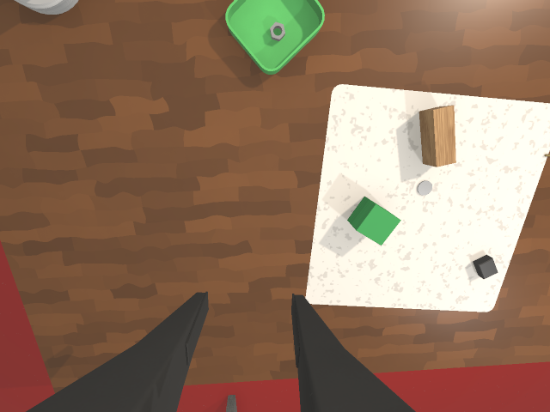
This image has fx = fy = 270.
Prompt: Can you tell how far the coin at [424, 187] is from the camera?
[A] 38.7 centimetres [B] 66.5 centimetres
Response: [A]

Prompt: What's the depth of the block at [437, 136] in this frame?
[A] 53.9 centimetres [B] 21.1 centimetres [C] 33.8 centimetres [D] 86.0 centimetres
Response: [C]

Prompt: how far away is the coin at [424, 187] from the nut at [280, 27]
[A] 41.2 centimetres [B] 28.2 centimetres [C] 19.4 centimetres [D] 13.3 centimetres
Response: [B]

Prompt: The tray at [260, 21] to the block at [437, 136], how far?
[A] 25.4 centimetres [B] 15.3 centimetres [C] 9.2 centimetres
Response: [A]

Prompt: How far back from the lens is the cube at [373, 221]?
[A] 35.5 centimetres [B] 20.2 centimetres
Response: [A]

